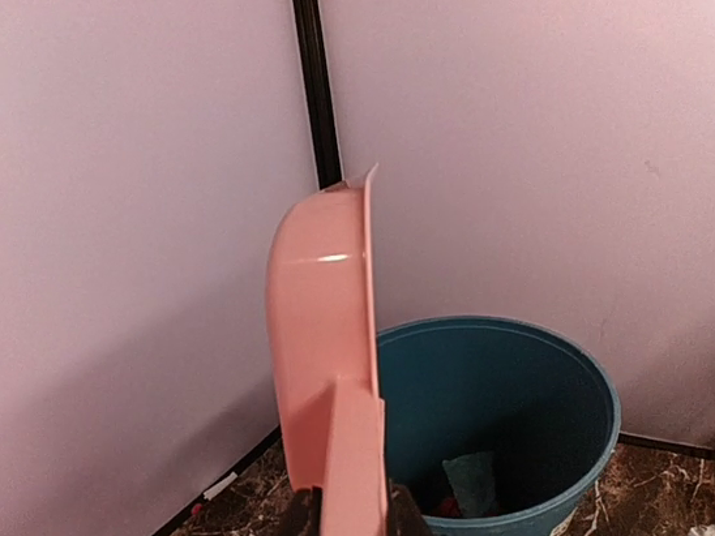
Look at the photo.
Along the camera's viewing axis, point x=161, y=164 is 49.7 cm out.
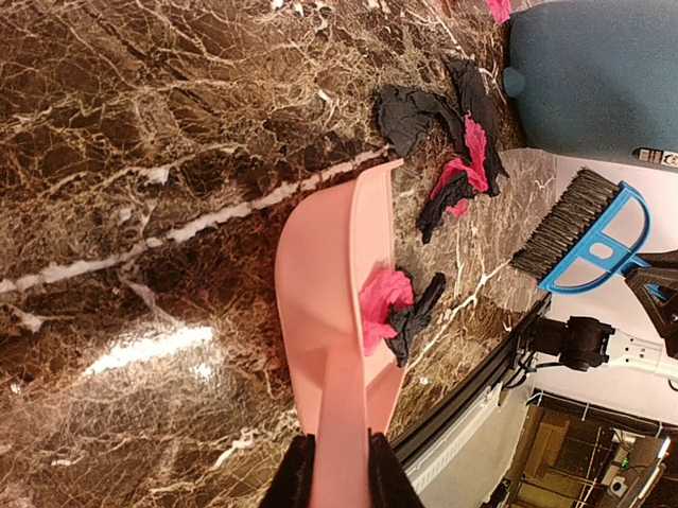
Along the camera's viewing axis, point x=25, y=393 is 9.0 cm out.
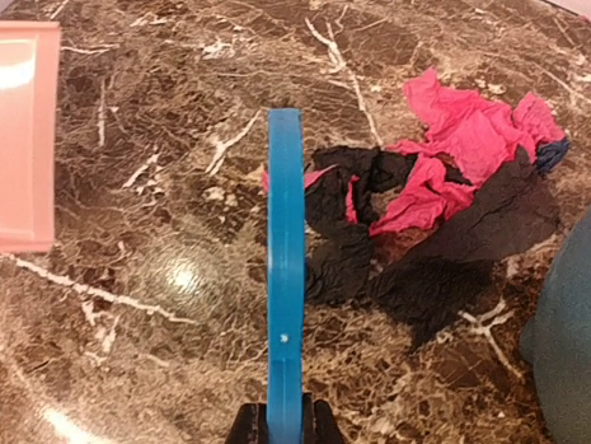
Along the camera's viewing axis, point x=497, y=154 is 27.7 cm out.
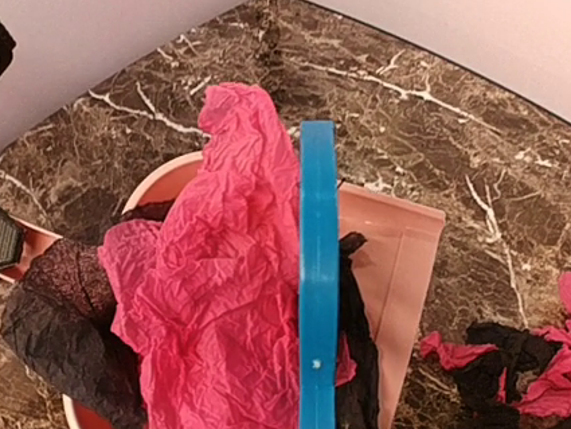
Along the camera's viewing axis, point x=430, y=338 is 32.1 cm out.
